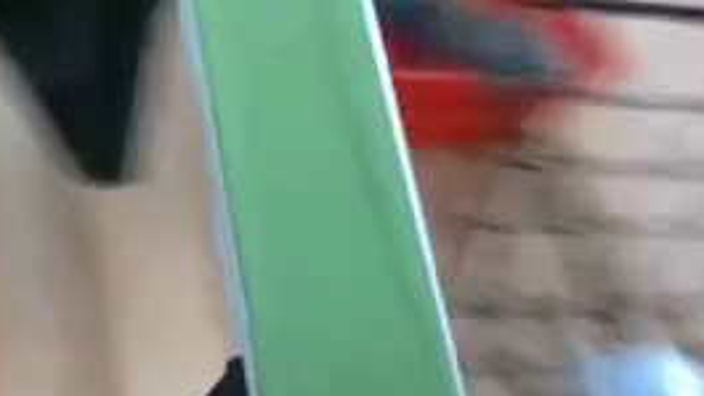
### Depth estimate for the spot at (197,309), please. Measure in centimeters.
Its depth is about 30.2 centimeters.

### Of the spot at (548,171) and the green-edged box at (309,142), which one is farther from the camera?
I'd go with the spot at (548,171).

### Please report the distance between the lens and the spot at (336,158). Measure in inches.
I'd estimate 2.9 inches.

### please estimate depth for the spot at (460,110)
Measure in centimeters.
Roughly 36.6 centimeters.

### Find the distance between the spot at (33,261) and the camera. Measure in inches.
11.5 inches or so.

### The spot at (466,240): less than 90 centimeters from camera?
yep

